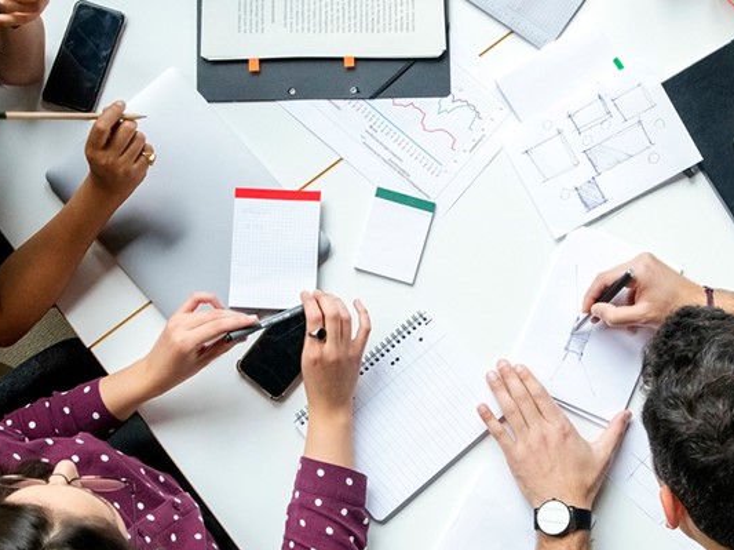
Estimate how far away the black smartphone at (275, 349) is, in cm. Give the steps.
Edge pixels: (303, 310), (246, 381)
True span across the line of sight ≈ 11.1 cm
Span in the image = √((303 - 246)² + (381 - 310)²) = 91 px
Focal length ≈ 1240 px
Distance = focal length × true span / span in the image = 1240 × 11.1 / 91 = 151.3 cm
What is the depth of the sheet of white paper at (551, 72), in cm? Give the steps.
Edge pixels: (506, 105), (612, 43)
True span across the line of sight ≈ 15.8 cm
Span in the image = √((612 - 506)² + (105 - 43)²) = 123 px
Distance = focal length × true span / span in the image = 1240 × 15.8 / 123 = 159.3 cm
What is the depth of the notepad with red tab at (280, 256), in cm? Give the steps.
Edge pixels: (272, 188), (272, 310)
True span across the line of sight ≈ 15.2 cm
Span in the image = 310 - 188 = 122 px
Distance = focal length × true span / span in the image = 1240 × 15.2 / 122 = 154.5 cm
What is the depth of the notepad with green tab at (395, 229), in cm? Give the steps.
Edge pixels: (406, 193), (383, 278)
True span across the line of sight ≈ 10.9 cm
Span in the image = √((406 - 383)² + (278 - 193)²) = 88 px
Distance = focal length × true span / span in the image = 1240 × 10.9 / 88 = 153.6 cm
